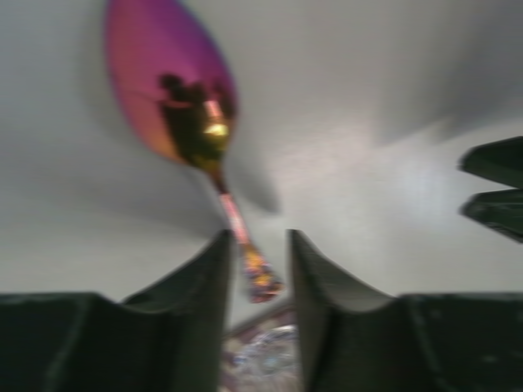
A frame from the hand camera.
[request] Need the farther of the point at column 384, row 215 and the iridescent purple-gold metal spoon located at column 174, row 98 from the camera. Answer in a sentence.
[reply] Depth comparison of the point at column 384, row 215 and the iridescent purple-gold metal spoon located at column 174, row 98: the farther is the point at column 384, row 215.
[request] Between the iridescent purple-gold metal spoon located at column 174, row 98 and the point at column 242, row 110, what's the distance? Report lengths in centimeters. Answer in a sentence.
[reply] distance from the iridescent purple-gold metal spoon located at column 174, row 98 to the point at column 242, row 110 is roughly 2.9 centimetres
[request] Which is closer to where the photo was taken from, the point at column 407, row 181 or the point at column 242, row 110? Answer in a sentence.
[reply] Of the point at column 407, row 181 and the point at column 242, row 110, nearest the camera position is the point at column 242, row 110.
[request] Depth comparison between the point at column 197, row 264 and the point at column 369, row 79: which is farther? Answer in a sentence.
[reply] Comparing the point at column 197, row 264 with the point at column 369, row 79, the object at greater depth is the point at column 369, row 79.
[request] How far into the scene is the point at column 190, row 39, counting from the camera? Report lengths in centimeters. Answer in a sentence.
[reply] The point at column 190, row 39 appears at a camera distance of 8.8 centimetres.
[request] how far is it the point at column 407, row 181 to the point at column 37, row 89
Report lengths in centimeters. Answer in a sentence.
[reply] The point at column 407, row 181 and the point at column 37, row 89 are 16.5 centimetres apart.
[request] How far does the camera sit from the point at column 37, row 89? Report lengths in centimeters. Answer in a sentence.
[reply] From the viewpoint of this photo, the point at column 37, row 89 is 9.0 centimetres away.
